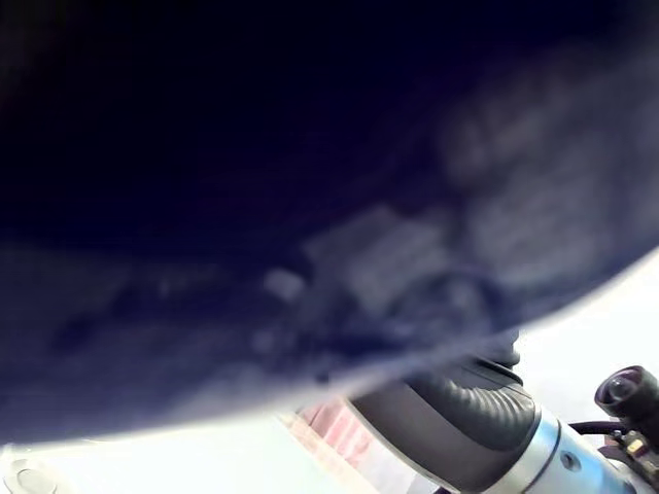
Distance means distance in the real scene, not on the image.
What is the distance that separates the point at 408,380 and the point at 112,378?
0.085 m

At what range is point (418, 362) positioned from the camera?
0.115m

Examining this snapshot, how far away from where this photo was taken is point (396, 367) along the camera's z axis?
0.374 ft

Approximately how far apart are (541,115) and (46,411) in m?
0.162

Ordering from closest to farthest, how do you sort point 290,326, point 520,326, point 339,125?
1. point 339,125
2. point 290,326
3. point 520,326

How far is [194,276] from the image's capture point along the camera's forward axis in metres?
0.088

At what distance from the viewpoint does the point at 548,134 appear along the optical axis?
0.087 meters

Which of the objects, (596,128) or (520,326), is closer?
(596,128)

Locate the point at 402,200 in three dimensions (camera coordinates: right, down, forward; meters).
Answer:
(0.017, -0.016, 0.086)

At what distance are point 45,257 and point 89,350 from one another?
2.7cm

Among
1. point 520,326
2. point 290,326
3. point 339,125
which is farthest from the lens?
point 520,326

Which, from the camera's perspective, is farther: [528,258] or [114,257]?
[528,258]

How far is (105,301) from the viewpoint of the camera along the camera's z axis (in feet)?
0.261

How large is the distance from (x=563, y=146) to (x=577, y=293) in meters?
0.064

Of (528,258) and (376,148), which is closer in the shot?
(376,148)

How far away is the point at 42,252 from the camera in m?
0.071

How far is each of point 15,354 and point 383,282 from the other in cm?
10.0

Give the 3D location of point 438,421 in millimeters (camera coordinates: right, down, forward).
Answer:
(26, 43, 81)

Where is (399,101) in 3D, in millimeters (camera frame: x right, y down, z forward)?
(16, -42, 82)

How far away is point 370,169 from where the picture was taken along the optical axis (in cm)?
7.9

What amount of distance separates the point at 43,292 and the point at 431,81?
113 mm

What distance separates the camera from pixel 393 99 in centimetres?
8.1

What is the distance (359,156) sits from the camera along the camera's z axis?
0.252ft
